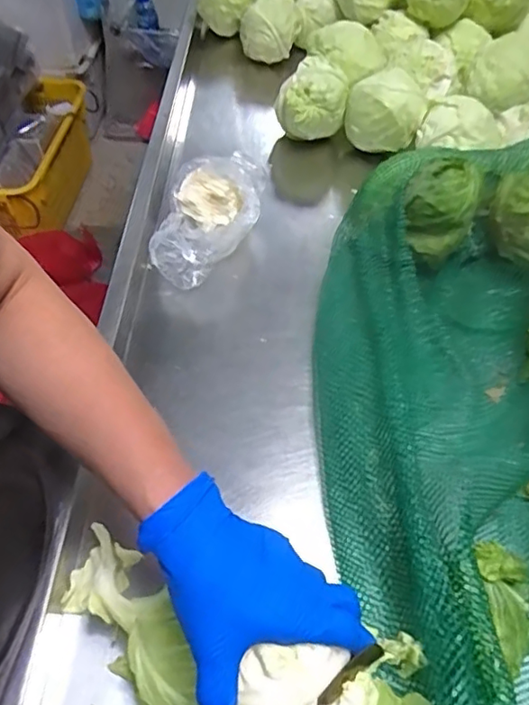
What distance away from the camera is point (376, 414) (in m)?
0.512

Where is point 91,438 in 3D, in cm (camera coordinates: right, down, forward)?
(-10.8, 5.3, 35.6)

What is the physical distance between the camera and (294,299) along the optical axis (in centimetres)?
69.4

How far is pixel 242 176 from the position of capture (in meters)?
0.717

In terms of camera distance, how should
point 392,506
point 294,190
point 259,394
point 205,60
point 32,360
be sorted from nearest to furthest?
1. point 32,360
2. point 392,506
3. point 259,394
4. point 294,190
5. point 205,60

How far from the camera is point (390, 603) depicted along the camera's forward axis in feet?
1.503

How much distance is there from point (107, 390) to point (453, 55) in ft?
2.571

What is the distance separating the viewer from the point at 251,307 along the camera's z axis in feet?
2.278

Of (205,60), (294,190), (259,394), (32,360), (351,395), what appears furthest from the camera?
(205,60)

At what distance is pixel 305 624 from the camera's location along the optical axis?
1.153ft

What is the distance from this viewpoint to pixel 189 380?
0.609m

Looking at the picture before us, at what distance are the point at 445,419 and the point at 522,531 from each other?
12.5cm

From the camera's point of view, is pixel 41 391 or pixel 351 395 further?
pixel 351 395

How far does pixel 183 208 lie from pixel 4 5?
130.9 centimetres

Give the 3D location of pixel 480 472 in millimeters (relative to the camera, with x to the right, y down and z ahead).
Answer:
(197, 109, 525)

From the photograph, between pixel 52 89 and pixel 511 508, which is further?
pixel 52 89

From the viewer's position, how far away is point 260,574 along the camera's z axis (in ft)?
1.174

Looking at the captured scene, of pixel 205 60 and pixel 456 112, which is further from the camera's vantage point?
pixel 205 60

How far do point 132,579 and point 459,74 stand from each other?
2.767 ft

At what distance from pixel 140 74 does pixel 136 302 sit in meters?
1.439

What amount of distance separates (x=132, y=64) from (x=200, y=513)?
72.13 inches

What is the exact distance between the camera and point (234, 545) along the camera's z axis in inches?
14.23

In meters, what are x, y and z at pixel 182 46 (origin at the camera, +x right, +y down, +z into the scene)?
(-0.142, -0.529, 0.979)
